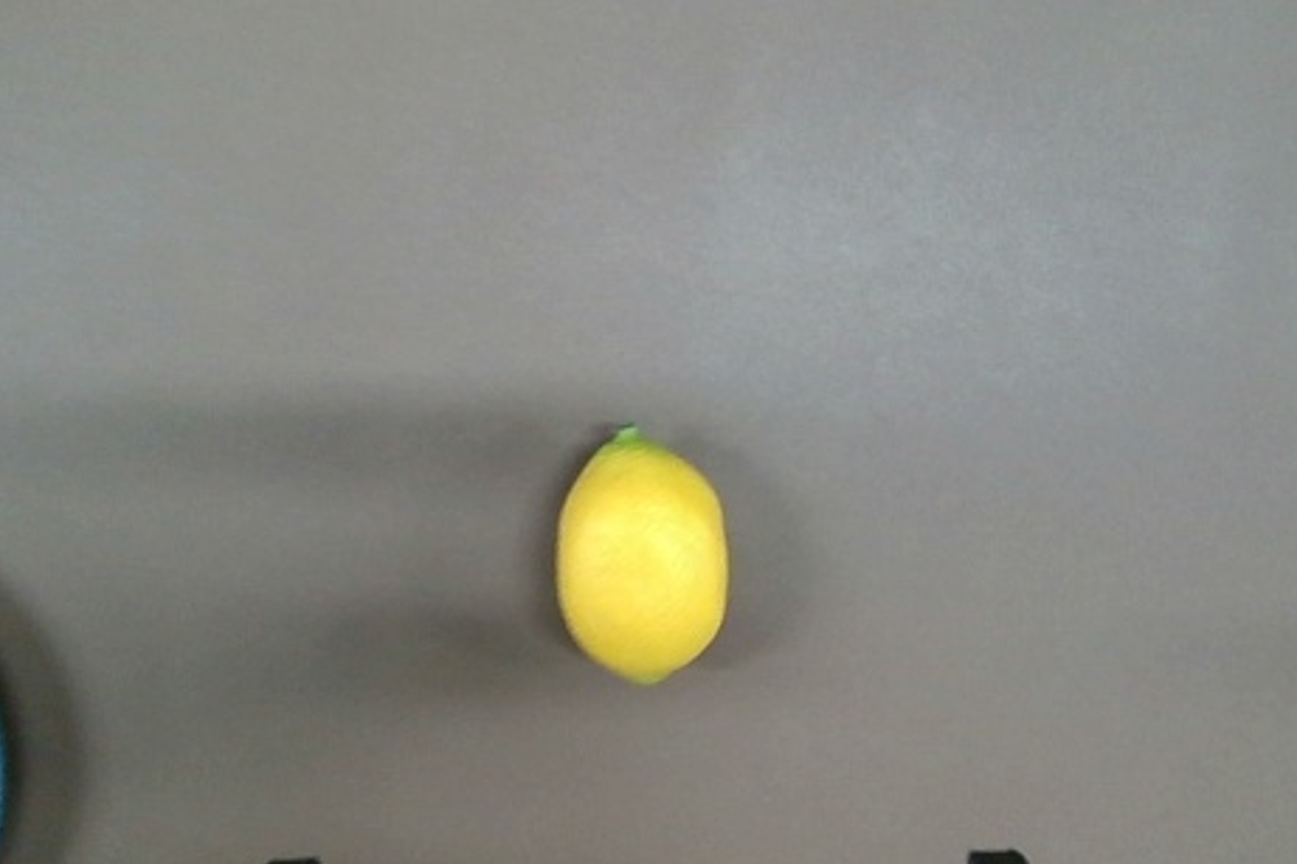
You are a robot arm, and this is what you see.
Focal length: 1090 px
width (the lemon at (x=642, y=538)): 0.059m
